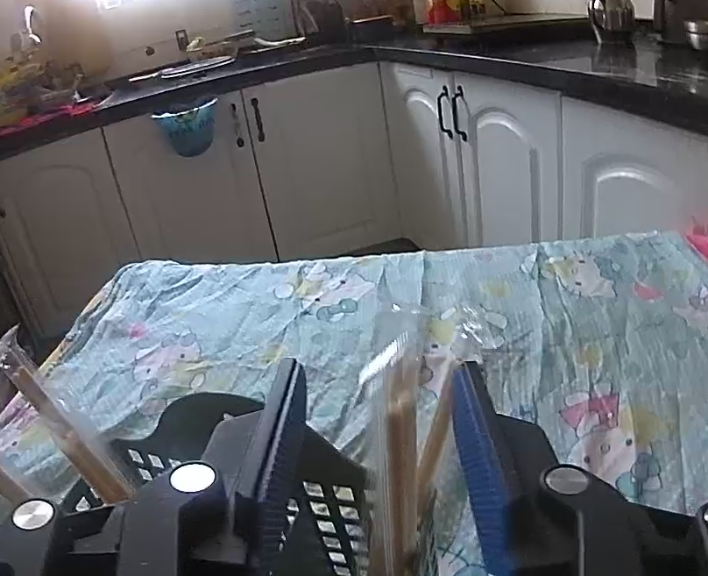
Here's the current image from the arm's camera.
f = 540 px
- Tell me how far into the scene the spot at pixel x=67, y=120 sits, measured from the camera.
A: 2.78 metres
B: 13.12 metres
C: 6.04 metres
D: 1.28 metres
- D
- What's the depth of the spot at pixel x=50, y=32 in this frame?
A: 3.05 metres
B: 1.56 metres
- B
- I'm trying to tell which is farther from the camera, the spot at pixel x=662, y=92 or the spot at pixel x=268, y=35.
A: the spot at pixel x=268, y=35
B: the spot at pixel x=662, y=92
- A
- For this image, determine the depth of the spot at pixel x=207, y=292.
A: 0.64 metres
B: 0.98 metres
- A
- camera to the spot at pixel x=95, y=99 distance pls
A: 1.42 metres
B: 2.85 metres
- A
